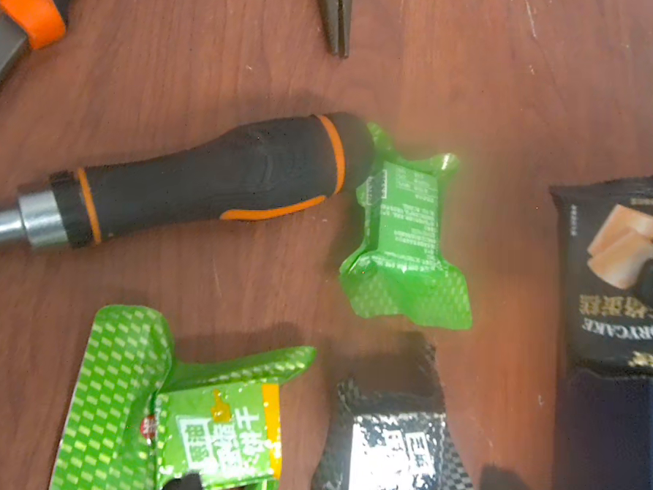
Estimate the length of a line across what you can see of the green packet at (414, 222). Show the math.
Actual size ≈ 7.1 cm
Endpoints: (402, 315), (423, 159)
Size in pixels = sqrt((423 - 402)^2 + (315 - 159)^2) = 157 px
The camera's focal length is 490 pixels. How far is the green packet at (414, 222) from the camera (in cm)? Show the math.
Distance = focal length * actual size / size in pixels = 490 * 7.1 / 157 = 22.2 cm
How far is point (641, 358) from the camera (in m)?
0.20
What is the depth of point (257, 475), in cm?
16.7
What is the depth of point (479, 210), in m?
0.27
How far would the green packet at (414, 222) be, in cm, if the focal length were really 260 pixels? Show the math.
Distance = focal length * actual size / size in pixels = 260 * 7.1 / 157 = 11.8 cm
